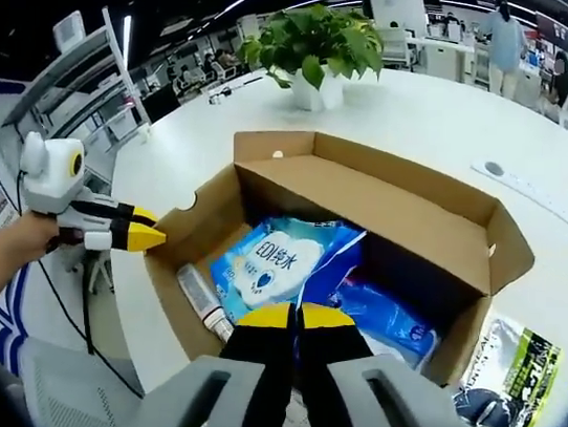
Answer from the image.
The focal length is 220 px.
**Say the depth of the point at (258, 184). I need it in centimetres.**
24 centimetres

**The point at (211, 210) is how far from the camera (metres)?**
0.27 metres

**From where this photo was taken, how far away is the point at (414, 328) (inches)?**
5 inches

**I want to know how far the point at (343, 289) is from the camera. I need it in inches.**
7 inches

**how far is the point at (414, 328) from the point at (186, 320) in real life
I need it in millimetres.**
191 millimetres

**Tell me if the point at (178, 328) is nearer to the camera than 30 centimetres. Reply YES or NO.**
YES

